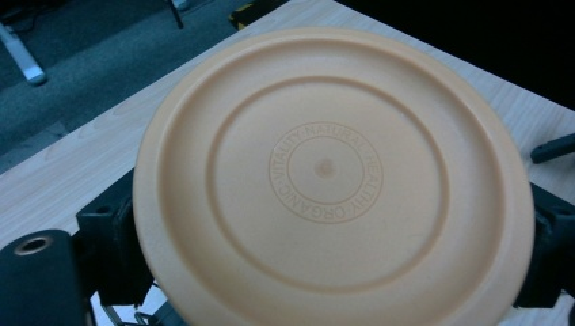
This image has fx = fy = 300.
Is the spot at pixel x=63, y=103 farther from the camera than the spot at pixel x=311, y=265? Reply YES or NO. YES
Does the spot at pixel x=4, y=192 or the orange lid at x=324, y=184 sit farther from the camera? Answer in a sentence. That's the spot at pixel x=4, y=192.
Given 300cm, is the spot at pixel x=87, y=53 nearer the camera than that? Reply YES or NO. YES
